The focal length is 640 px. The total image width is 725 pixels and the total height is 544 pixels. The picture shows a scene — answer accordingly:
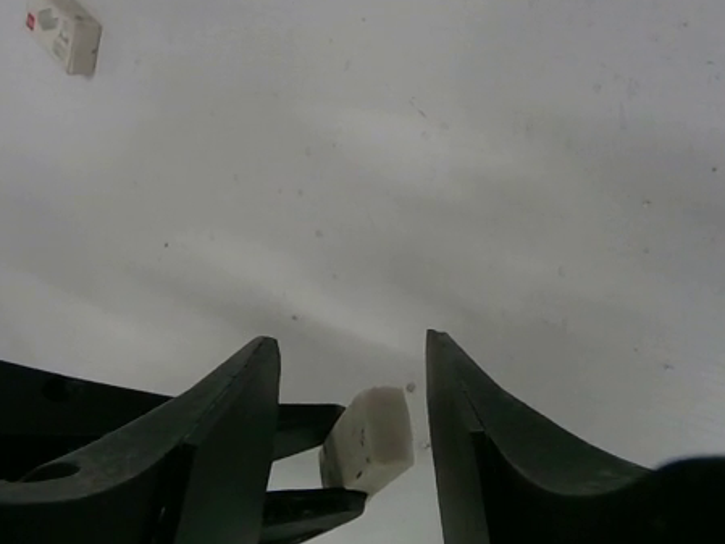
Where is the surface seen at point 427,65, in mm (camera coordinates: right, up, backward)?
(23, 75, -230)

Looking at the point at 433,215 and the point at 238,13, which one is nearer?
the point at 433,215

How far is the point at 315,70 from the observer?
0.265 meters

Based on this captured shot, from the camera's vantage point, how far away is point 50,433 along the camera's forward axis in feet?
0.530

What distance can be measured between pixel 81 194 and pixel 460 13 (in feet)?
0.964

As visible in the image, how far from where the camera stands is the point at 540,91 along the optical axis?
0.207 m

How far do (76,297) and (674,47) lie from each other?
40.9 cm

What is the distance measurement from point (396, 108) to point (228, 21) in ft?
0.333

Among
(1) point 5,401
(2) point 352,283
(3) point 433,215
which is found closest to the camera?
(1) point 5,401

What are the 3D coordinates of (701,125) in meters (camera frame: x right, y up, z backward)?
(0.097, 0.042, -0.179)

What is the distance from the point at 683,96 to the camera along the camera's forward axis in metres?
0.180

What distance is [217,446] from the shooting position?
0.088 m

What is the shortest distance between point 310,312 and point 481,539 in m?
0.238

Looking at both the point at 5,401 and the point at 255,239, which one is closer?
the point at 5,401

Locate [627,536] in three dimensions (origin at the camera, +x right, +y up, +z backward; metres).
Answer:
(0.016, -0.016, -0.037)

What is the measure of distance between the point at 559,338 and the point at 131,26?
10.63 inches

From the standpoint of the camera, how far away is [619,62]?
0.189m

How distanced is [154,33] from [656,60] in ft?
0.813

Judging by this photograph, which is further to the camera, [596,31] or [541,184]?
[541,184]

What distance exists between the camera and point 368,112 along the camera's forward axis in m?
0.252

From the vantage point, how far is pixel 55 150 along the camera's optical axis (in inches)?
16.64

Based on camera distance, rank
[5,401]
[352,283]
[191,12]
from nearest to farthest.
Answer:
1. [5,401]
2. [352,283]
3. [191,12]

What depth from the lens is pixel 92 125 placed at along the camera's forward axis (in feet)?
1.261
